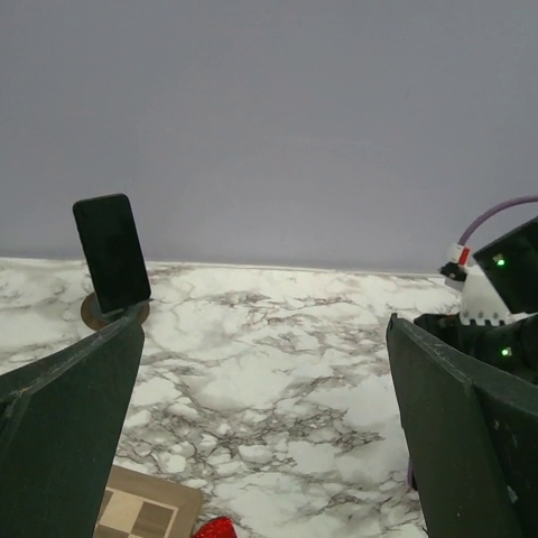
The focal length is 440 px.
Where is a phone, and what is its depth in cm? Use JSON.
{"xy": [103, 219], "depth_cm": 55.0}
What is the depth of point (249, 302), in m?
0.700
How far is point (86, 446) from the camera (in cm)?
10.9
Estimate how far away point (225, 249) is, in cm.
75.3
